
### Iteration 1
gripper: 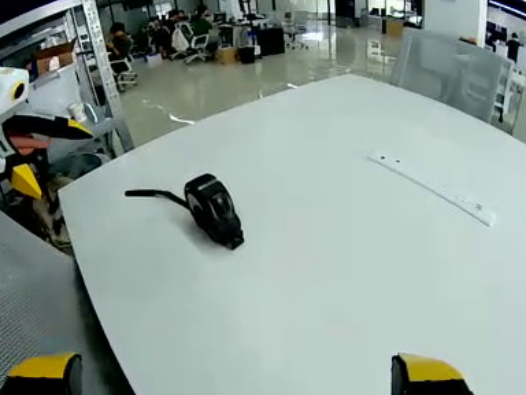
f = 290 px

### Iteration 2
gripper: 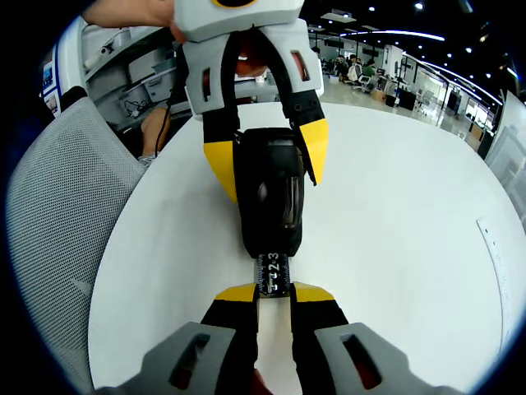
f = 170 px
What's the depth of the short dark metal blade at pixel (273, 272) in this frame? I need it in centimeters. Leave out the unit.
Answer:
12
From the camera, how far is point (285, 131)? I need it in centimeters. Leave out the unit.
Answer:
11
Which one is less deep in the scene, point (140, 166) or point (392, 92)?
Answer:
point (140, 166)
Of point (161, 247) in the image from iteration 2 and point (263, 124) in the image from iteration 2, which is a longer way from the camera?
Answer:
point (263, 124) in the image from iteration 2
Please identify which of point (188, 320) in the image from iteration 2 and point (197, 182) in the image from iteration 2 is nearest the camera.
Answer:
point (188, 320) in the image from iteration 2
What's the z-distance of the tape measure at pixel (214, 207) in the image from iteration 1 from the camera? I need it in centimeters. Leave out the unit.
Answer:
39
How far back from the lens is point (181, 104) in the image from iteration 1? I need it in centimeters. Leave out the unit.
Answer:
327
